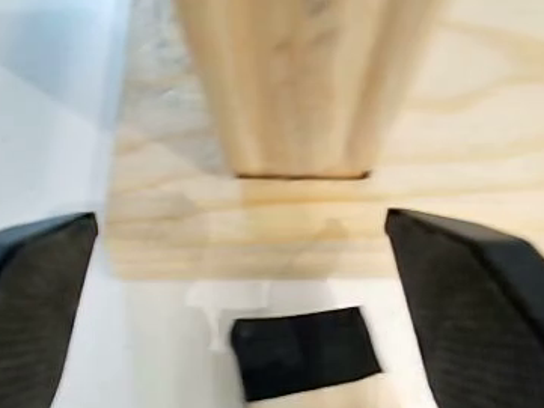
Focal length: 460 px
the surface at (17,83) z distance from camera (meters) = 0.153
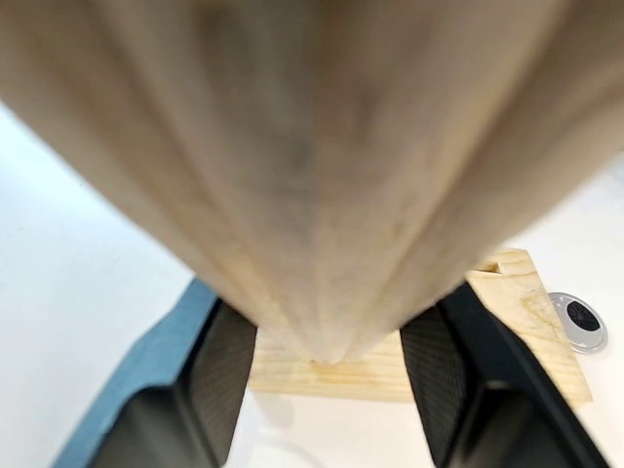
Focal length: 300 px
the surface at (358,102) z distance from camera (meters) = 0.042
